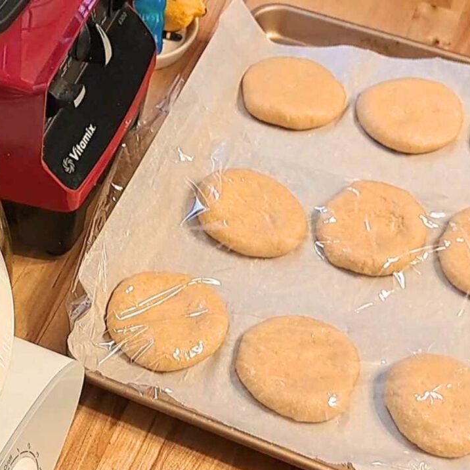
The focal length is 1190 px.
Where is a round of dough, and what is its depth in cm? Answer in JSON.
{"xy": [299, 367], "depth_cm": 100.5}
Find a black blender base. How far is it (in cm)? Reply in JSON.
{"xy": [48, 226], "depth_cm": 102.2}
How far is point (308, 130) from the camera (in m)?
1.177
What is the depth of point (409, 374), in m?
1.006
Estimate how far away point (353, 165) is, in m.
1.164
